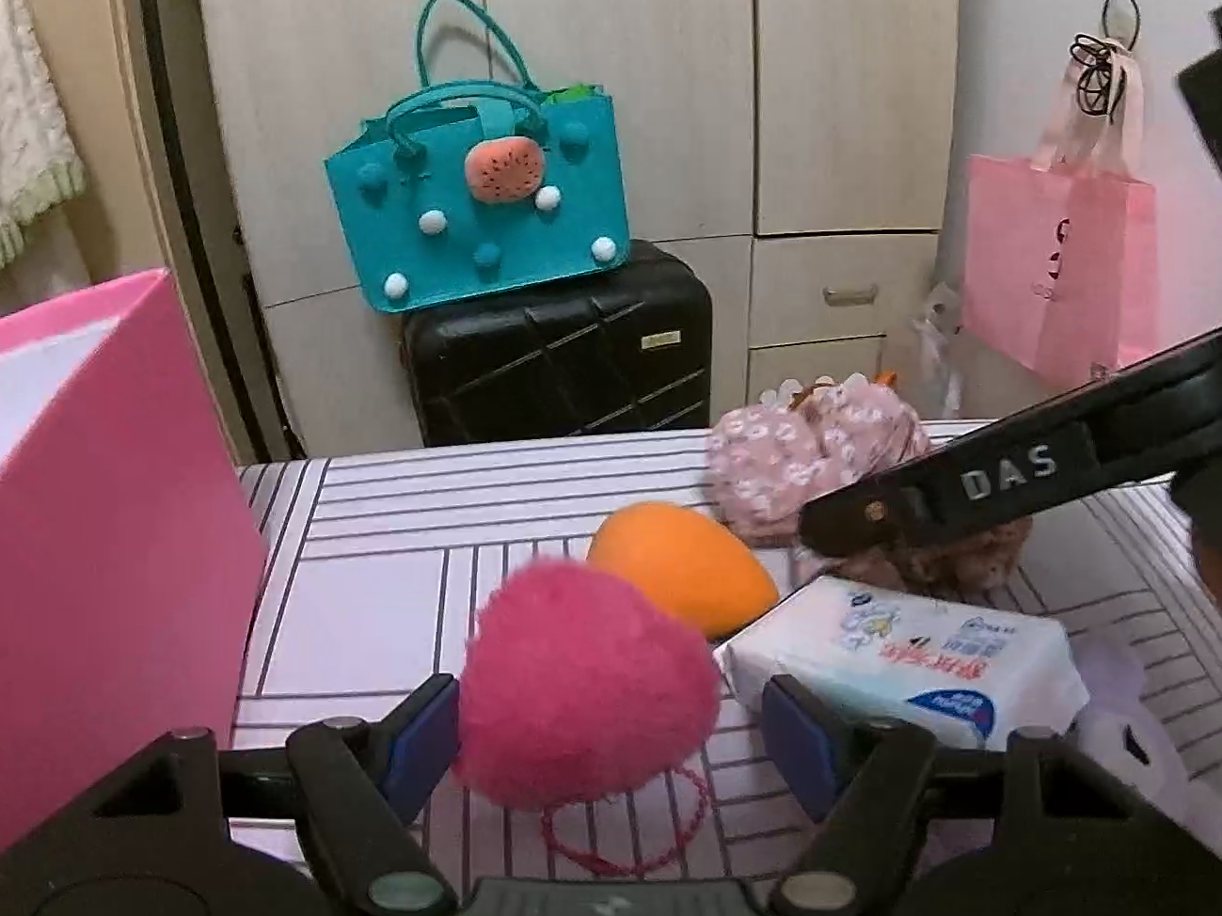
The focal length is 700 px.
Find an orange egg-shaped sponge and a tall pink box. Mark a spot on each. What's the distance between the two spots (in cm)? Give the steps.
Orange egg-shaped sponge: pixel (680, 570), depth ≈ 17.7 cm
Tall pink box: pixel (36, 555), depth ≈ 9.5 cm
Offset across the image ≈ 12.1 cm
Depth offset = 17.7 − 9.5 = 8.2 cm
Straight-line distance = √(offset across the image² + depth offset²) = √(12.1² + 8.2²) = 14.6 cm
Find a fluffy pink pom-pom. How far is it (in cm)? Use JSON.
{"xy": [584, 686], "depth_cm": 14.1}
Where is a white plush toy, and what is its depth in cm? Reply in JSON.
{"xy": [1144, 744], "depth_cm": 11.8}
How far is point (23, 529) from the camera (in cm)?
9.2
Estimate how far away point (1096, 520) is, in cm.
22.7
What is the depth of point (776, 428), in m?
0.21
